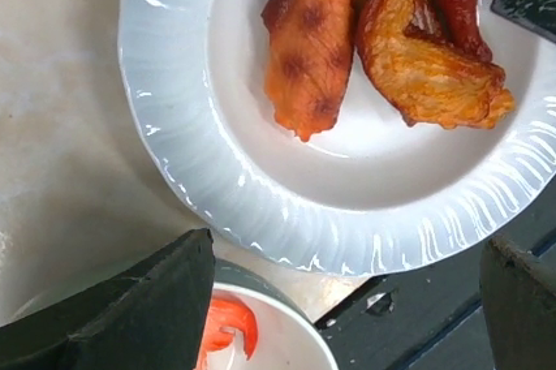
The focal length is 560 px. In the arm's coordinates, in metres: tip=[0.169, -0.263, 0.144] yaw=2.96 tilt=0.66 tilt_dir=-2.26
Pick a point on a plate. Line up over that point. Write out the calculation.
Plate: at (361, 202)
Where the gripper would land: (254, 151)
Offset right in the picture: about 0.049 m
Offset up in the picture: about -0.028 m
Picture right, in the arm's axes = (cos(yaw), sin(yaw)) = (cos(2.96), sin(2.96)) = (-0.984, 0.181)
Picture up, in the arm's axes = (-sin(yaw), cos(yaw)) = (-0.181, -0.984)
Move = offset right * picture right + offset up * picture up = 0.049 * (-0.984, 0.181) + (-0.028) * (-0.181, -0.984) = (-0.043, 0.036) m
Goal = tip + move = (0.169, -0.263) + (-0.043, 0.036) = (0.126, -0.227) m
Length of the move = sqrt((-0.043)^2 + 0.036^2) = 0.056 m
Lined up before the move (within 0.02 m)? 0.056 >= 0.02, so no
